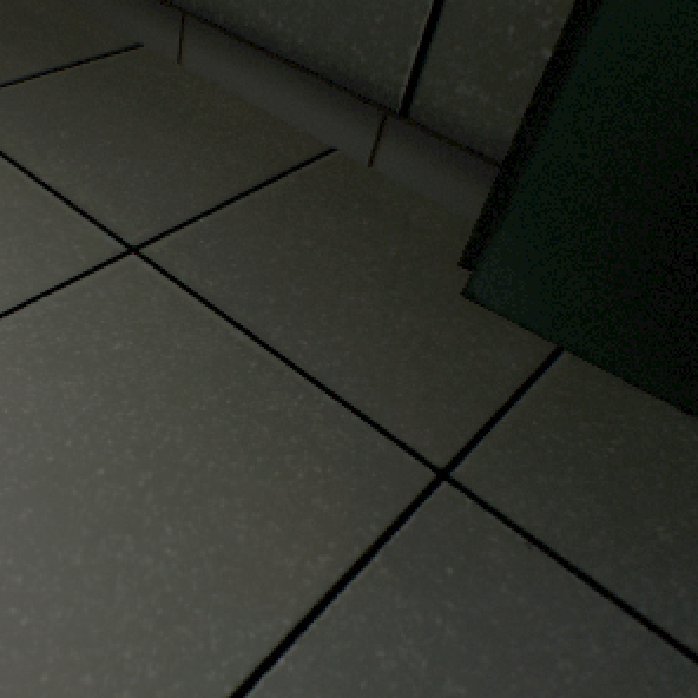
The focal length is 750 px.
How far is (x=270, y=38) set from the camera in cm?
133

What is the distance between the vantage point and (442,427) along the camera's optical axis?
92cm

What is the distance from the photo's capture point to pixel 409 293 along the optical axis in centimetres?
109

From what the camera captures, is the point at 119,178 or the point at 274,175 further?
the point at 274,175

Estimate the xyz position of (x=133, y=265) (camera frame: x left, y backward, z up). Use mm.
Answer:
(296, -985, 115)

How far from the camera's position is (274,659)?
66 centimetres

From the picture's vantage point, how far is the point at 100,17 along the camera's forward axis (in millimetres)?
1513

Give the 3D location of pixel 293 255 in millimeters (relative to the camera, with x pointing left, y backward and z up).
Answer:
(87, -1089, 136)

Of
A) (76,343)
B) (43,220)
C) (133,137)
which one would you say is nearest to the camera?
(76,343)

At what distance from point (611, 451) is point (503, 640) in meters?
0.31

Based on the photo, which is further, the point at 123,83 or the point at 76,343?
the point at 123,83

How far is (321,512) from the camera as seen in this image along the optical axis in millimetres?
788

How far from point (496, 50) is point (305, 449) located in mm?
664

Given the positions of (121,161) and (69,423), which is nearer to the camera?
(69,423)

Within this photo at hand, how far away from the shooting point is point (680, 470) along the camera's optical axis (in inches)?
38.3

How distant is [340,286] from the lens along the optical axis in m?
1.06

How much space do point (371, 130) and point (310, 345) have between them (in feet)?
1.61

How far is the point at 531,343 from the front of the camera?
3.53 feet

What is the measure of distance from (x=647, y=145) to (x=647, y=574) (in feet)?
1.44

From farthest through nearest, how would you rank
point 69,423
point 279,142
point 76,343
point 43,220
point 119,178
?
1. point 279,142
2. point 119,178
3. point 43,220
4. point 76,343
5. point 69,423

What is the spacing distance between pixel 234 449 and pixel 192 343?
0.54 feet

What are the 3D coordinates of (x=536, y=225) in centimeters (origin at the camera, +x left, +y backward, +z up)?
(-21, -96, 15)

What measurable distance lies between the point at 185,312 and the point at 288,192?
13.8 inches
